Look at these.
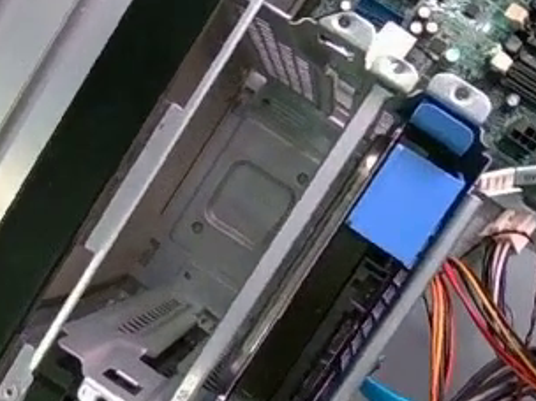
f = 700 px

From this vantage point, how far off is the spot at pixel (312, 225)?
0.200 m
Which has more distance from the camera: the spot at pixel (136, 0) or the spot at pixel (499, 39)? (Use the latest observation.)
the spot at pixel (499, 39)
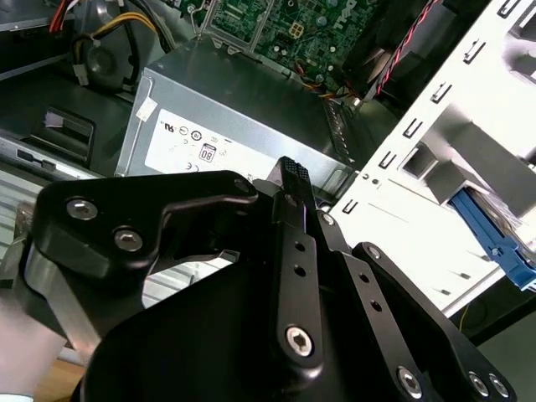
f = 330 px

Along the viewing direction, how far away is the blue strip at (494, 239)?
0.290 m
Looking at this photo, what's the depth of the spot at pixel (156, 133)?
0.206 m
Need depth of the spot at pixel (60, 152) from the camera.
0.216 m
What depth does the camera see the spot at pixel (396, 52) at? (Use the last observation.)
0.166 m
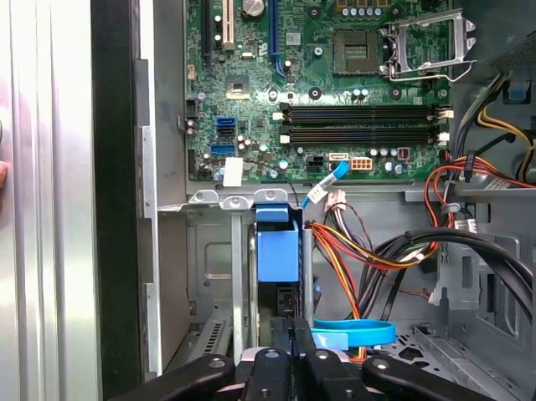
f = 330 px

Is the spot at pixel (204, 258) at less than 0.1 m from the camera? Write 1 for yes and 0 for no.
0
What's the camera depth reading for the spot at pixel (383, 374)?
0.100 m
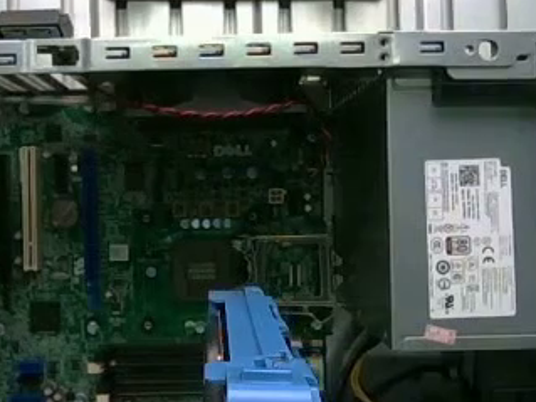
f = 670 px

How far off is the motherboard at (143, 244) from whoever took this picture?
0.459 m
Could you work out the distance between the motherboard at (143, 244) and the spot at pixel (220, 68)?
0.189 m
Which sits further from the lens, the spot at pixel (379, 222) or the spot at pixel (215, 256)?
the spot at pixel (215, 256)
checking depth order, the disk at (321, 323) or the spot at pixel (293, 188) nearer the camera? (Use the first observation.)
the disk at (321, 323)
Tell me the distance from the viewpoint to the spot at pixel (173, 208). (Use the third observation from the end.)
0.089 m
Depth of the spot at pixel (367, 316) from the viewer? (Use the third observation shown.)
0.264 m
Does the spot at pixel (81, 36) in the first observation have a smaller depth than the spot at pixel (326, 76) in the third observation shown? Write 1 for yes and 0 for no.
0
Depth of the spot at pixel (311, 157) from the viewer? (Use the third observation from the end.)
0.209 m
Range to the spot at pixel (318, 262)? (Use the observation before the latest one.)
0.330 m
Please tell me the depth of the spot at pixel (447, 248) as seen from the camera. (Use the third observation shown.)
0.271 m
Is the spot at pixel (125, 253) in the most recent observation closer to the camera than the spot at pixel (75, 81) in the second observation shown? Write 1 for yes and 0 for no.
0
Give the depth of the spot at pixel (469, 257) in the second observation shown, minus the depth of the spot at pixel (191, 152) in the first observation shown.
0.132 m
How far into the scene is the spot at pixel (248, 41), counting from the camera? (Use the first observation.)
0.271 m
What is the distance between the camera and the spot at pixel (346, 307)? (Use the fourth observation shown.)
0.436 m
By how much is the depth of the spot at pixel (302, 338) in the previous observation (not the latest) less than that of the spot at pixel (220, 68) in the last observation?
0.176 m
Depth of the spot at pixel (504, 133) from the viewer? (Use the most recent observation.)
0.336 m
